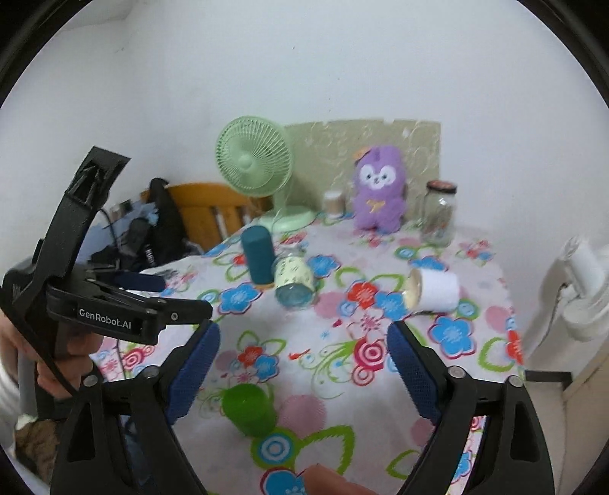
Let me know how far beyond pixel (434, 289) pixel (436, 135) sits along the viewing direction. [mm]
177 mm
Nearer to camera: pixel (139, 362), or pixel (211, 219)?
pixel (139, 362)
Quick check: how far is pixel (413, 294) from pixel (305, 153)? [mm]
528 mm
